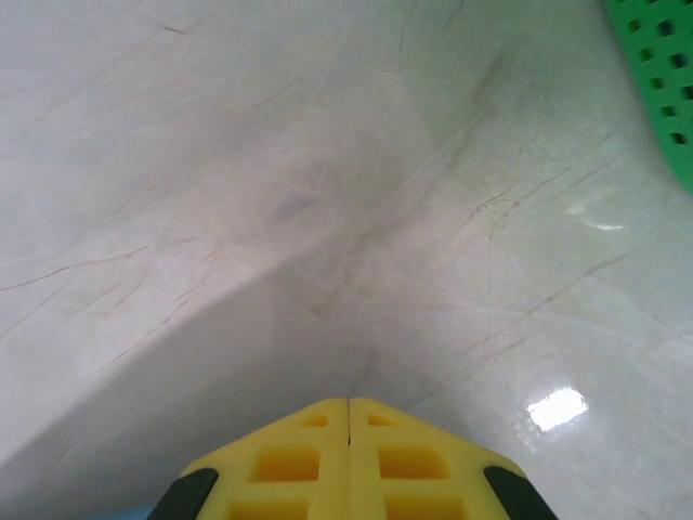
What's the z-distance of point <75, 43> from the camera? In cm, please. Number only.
12.3
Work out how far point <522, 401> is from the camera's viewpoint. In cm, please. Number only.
13.9
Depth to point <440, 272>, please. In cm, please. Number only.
13.2
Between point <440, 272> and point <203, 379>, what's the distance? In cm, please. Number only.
8.5
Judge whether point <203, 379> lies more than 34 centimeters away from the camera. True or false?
False.
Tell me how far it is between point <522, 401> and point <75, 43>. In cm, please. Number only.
17.6
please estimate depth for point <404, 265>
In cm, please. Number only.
13.2
